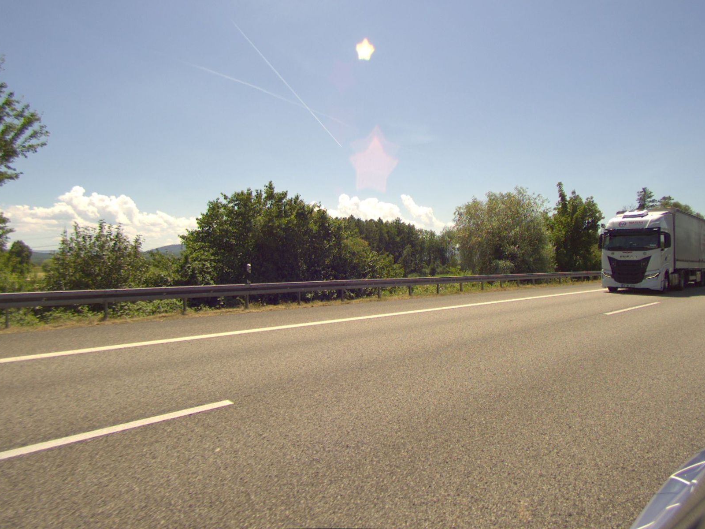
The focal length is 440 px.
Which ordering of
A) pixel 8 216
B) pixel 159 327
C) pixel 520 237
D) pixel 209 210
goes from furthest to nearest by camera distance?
pixel 520 237
pixel 209 210
pixel 8 216
pixel 159 327

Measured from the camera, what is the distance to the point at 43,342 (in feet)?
24.4

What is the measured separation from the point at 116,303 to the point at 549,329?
1173 centimetres

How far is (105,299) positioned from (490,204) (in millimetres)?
27607

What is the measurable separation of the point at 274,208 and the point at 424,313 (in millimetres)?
7309

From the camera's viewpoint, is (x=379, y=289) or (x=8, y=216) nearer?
(x=8, y=216)

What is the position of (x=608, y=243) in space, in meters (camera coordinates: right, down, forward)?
(12.86, -1.04, 22.58)

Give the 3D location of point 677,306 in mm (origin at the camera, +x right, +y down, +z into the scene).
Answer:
(10541, 1294, 14734)

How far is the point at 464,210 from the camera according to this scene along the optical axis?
34740 mm

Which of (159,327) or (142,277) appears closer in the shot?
(159,327)

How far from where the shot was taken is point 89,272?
41.8 ft

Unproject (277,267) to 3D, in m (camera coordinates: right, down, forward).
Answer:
(-3.00, 0.11, 17.25)

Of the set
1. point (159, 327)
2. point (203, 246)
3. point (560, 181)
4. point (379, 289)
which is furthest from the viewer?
point (560, 181)

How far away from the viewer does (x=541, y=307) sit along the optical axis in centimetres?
1386

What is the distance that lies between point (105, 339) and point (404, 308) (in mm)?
8096

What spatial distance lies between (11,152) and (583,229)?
40396 millimetres

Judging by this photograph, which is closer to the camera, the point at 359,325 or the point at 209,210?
the point at 359,325

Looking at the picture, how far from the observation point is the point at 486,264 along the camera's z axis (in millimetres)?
33703

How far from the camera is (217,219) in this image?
54.5ft

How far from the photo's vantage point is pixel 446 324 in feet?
33.3

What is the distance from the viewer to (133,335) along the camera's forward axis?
27.1 feet

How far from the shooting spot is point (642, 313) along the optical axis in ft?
41.1

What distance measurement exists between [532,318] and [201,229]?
12.2 m
